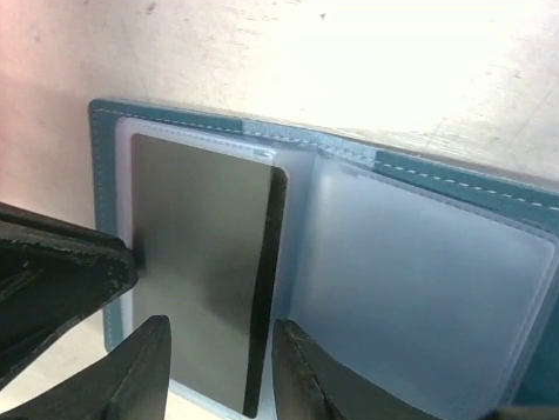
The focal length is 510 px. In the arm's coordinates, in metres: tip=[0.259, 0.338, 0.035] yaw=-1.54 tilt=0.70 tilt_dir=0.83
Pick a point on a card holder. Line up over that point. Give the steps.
Card holder: pixel (459, 278)
Spot straight below the gripper: (242, 310)
Offset right in the image ≈ 0.059 m
Offset up in the image ≈ 0.022 m
Image right, in the arm's axes = (cos(yaw), sin(yaw)) = (cos(-1.54), sin(-1.54)) = (0.031, -1.000)
Image up, in the arm's axes = (-sin(yaw), cos(yaw)) = (1.000, 0.031)
Move = offset right × image right + offset up × image up = 0.059 × (0.031, -1.000) + 0.022 × (1.000, 0.031) = (0.024, -0.058) m
Goal = tip + move = (0.259, 0.338) + (0.024, -0.058) = (0.283, 0.280) m
Length of the move = √(0.024² + (-0.058)²) = 0.063 m
Lined up already (within 0.02 m)? 0.063 ≥ 0.02, so no
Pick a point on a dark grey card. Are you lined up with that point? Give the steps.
Dark grey card: pixel (207, 193)
Spot straight below the gripper: (242, 310)
Offset right in the image ≈ -0.012 m
Offset up in the image ≈ 0.035 m
Image right, in the arm's axes = (cos(yaw), sin(yaw)) = (cos(-1.54), sin(-1.54)) = (0.031, -1.000)
Image up, in the arm's axes = (-sin(yaw), cos(yaw)) = (1.000, 0.031)
Move = offset right × image right + offset up × image up = -0.012 × (0.031, -1.000) + 0.035 × (1.000, 0.031) = (0.035, 0.013) m
Goal = tip + move = (0.259, 0.338) + (0.035, 0.013) = (0.294, 0.351) m
Length of the move = √(0.035² + 0.013²) = 0.037 m
Lined up (within 0.02 m)? 0.037 ≥ 0.02, so no
